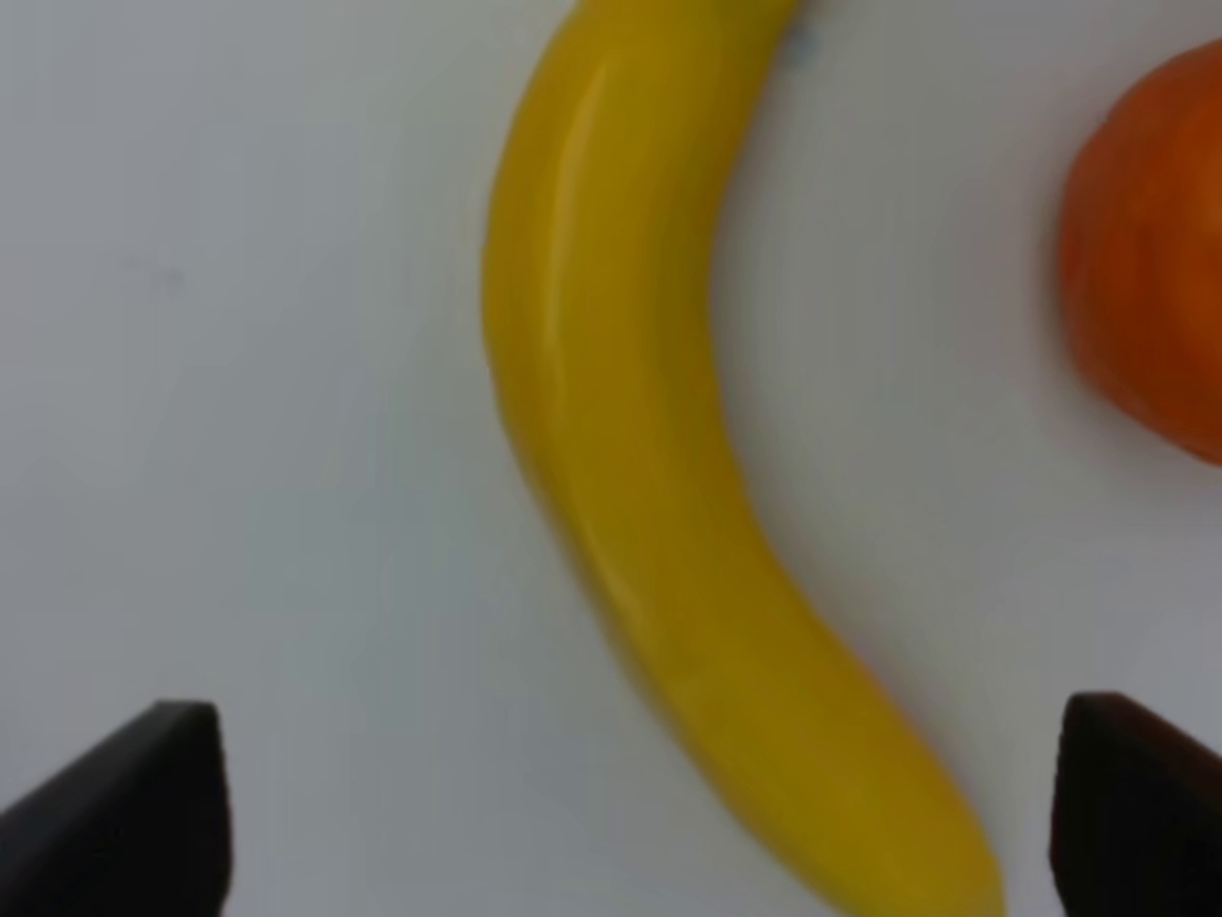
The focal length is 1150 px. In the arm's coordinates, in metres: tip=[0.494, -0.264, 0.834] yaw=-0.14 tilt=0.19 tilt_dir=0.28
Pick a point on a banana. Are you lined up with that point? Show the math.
Banana: at (634, 115)
Going straight down, the gripper lands at: (565, 522)
Error right in the picture: about 0.013 m
Error up in the picture: about 0.062 m
Picture right, in the arm's axes = (cos(yaw), sin(yaw)) = (cos(-0.14), sin(-0.14)) = (0.990, -0.140)
Picture up, in the arm's axes = (-sin(yaw), cos(yaw)) = (0.140, 0.990)
Move = error right * picture right + error up * picture up = 0.013 * (0.990, -0.140) + 0.062 * (0.140, 0.990) = (0.022, 0.060) m
New position = tip + move = (0.494, -0.264) + (0.022, 0.060) = (0.516, -0.204) m
Distance to move = sqrt(0.022^2 + 0.060^2) = 0.064 m
Lined up (within 0.02 m)? 0.064 >= 0.02, so no
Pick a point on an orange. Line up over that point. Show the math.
Orange: at (1138, 253)
Going straight down, the gripper lands at: (565, 522)
Error right in the picture: about 0.090 m
Error up in the picture: about 0.041 m
Picture right, in the arm's axes = (cos(yaw), sin(yaw)) = (cos(-0.14), sin(-0.14)) = (0.990, -0.140)
Picture up, in the arm's axes = (-sin(yaw), cos(yaw)) = (0.140, 0.990)
Move = error right * picture right + error up * picture up = 0.090 * (0.990, -0.140) + 0.041 * (0.140, 0.990) = (0.095, 0.028) m
New position = tip + move = (0.494, -0.264) + (0.095, 0.028) = (0.589, -0.236) m
Distance to move = sqrt(0.095^2 + 0.028^2) = 0.099 m
Lined up before moving (within 0.02 m)? 0.099 >= 0.02, so no
